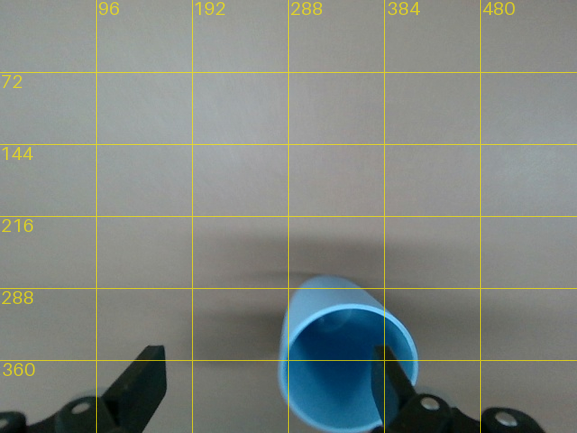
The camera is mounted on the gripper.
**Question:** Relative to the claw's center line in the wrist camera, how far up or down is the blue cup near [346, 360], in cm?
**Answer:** down by 5.0 cm

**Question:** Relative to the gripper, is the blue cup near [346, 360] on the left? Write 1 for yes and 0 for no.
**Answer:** 0

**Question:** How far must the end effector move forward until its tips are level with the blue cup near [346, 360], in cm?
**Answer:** 9.1 cm

